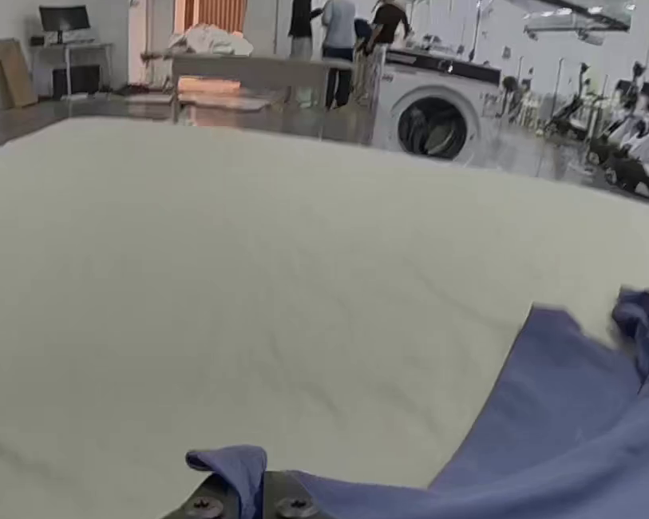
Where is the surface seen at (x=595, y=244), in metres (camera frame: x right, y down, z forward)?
(0.471, -0.029, 0.703)

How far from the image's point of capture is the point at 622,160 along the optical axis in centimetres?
427.3

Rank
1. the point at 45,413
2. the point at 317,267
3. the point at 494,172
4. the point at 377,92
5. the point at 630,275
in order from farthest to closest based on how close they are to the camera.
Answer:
the point at 377,92
the point at 494,172
the point at 630,275
the point at 317,267
the point at 45,413

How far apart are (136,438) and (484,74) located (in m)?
2.22

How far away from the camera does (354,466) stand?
25.4 centimetres

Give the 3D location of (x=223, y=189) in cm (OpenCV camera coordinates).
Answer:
(-14.8, -10.5, 65.6)

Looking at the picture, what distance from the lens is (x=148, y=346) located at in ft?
1.04

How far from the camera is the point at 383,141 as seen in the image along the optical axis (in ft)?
7.15

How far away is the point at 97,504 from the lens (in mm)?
194

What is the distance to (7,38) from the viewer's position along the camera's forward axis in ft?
13.40

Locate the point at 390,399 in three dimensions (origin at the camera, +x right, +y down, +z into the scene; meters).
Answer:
(0.049, 0.099, 0.313)

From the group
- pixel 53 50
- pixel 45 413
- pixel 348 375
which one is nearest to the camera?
pixel 45 413

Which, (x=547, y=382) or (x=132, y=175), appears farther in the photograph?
(x=132, y=175)

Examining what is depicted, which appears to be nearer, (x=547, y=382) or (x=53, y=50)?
(x=547, y=382)

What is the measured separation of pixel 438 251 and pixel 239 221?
0.25 meters

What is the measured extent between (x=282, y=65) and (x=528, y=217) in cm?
153.3

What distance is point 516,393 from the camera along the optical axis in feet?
1.10

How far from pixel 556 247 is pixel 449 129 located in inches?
65.69

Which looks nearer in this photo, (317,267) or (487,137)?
(317,267)

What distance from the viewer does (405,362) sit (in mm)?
353

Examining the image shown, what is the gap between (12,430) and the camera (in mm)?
217

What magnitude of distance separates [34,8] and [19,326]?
6306 millimetres

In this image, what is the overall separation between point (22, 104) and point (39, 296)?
18.303 feet
